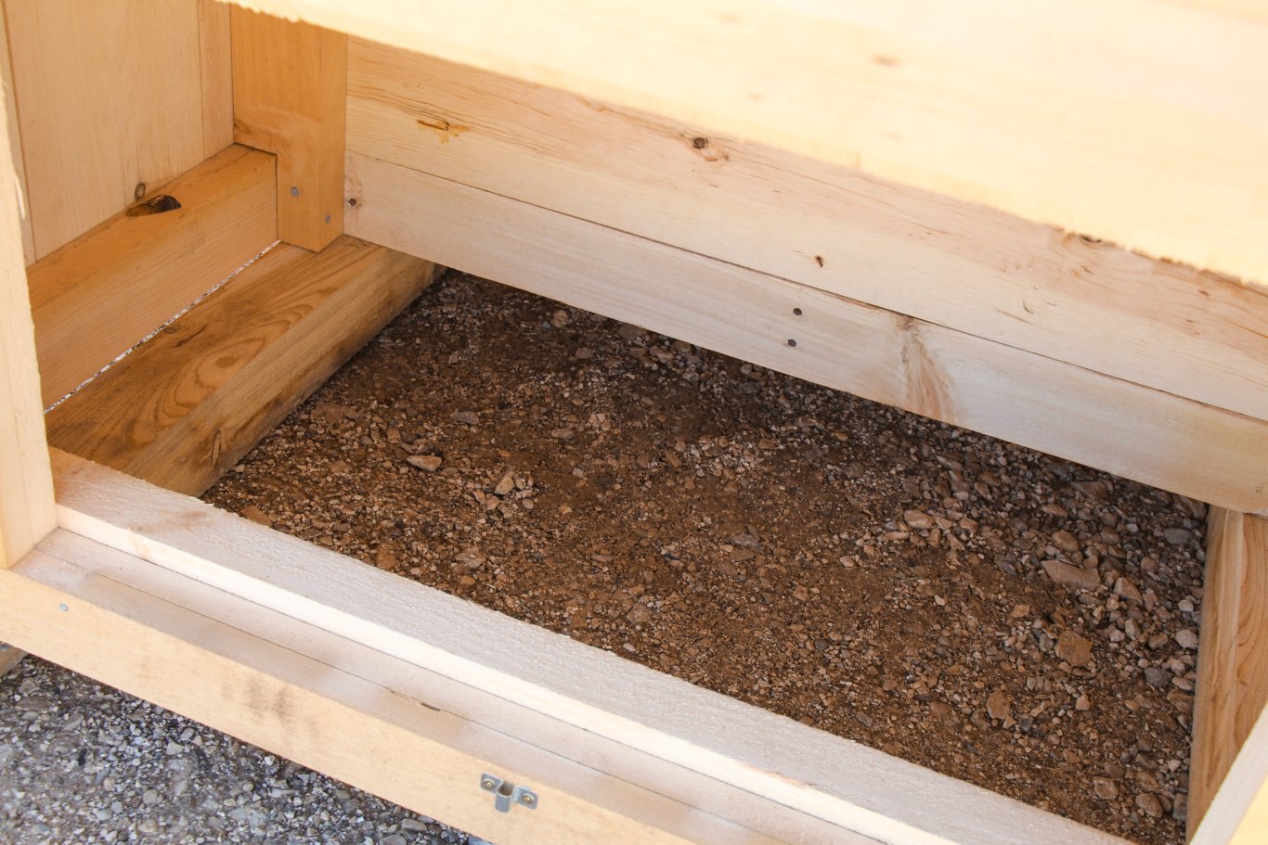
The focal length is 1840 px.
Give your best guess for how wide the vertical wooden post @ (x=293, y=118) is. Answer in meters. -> Something like 0.10 m.
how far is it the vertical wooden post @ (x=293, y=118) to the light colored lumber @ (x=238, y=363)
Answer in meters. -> Roughly 0.26 m.
